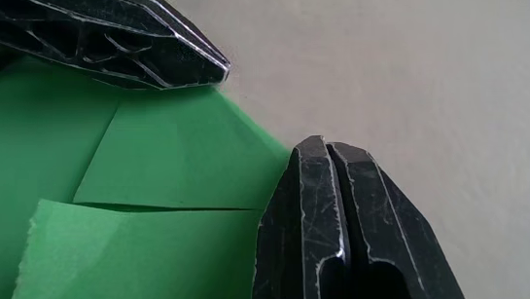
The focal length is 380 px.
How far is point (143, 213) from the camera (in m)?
0.089
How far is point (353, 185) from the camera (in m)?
0.069
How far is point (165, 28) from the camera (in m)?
0.102
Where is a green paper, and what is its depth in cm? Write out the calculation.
Location: (181, 149)
Endpoints: (99, 146), (285, 149)
Apparent size = sqrt((285 - 99)**2 + (149 - 146)**2) = 186 px
Actual size ~ 5.1 cm
Distance from the camera = focal length * actual size / apparent size = 380 * 5.1 / 186 = 10.4 cm
